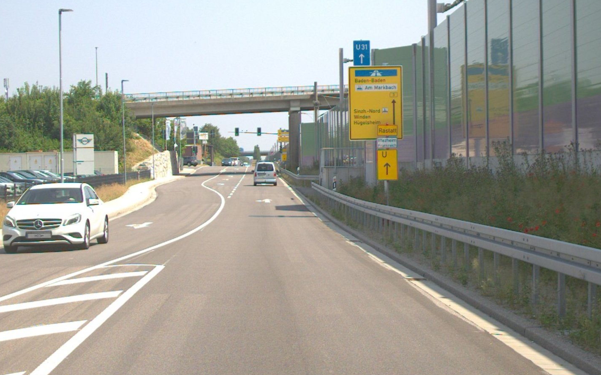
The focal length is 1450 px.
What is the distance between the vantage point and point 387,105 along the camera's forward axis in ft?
168

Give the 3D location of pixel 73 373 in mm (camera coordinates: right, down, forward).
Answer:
(-1682, 1371, 10702)

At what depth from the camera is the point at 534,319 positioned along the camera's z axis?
14.7 meters

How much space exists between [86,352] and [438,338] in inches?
129

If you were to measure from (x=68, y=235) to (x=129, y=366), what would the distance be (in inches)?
801

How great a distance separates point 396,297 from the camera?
1768cm

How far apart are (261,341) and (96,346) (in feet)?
5.03

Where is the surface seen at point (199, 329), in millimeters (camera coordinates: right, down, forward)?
(-970, 1351, 13841)

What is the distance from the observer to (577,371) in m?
11.2

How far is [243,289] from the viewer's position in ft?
62.1

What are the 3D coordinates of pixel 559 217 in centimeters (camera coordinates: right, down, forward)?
(411, 48, 2301)

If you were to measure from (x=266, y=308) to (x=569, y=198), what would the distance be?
857 cm

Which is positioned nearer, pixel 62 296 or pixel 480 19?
pixel 62 296

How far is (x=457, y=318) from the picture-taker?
595 inches

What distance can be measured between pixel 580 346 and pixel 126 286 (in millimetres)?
8545

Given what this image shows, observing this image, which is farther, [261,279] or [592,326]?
[261,279]

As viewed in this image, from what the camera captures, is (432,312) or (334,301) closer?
(432,312)

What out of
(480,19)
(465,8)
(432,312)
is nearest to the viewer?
(432,312)

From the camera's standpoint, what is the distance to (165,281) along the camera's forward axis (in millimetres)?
20492

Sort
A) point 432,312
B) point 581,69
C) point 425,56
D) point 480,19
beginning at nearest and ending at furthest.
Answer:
point 432,312, point 581,69, point 480,19, point 425,56

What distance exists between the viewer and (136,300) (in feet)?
55.8

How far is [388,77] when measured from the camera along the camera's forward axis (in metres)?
51.1

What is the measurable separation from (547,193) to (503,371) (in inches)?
583
